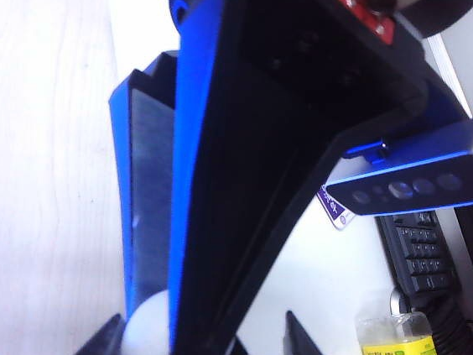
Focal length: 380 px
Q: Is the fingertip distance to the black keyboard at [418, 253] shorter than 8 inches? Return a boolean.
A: false
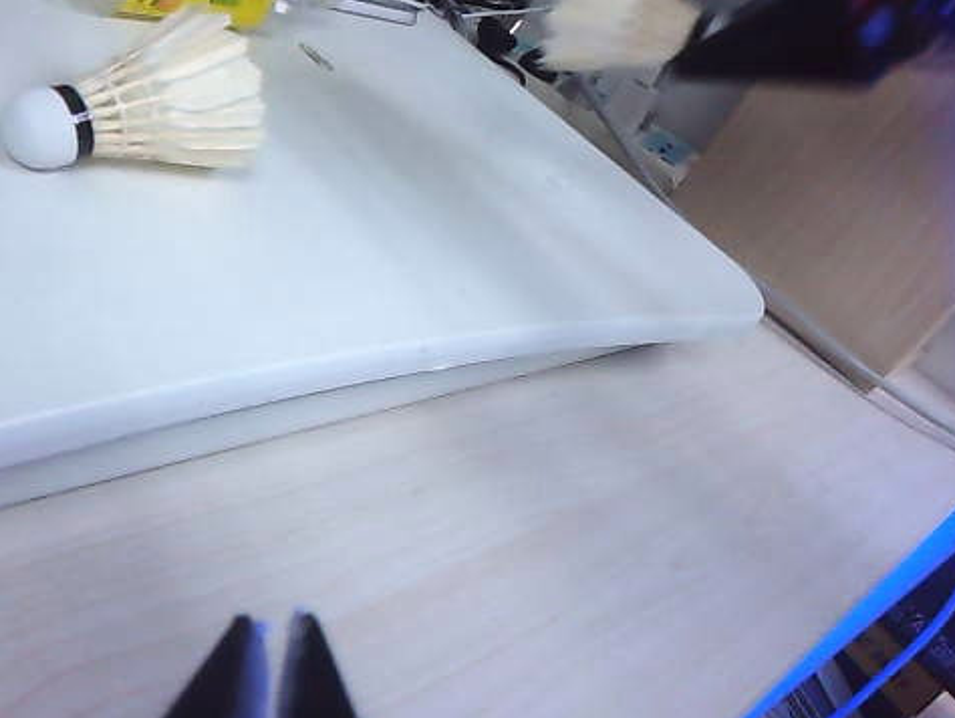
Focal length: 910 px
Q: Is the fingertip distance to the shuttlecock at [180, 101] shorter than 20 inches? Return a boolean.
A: true
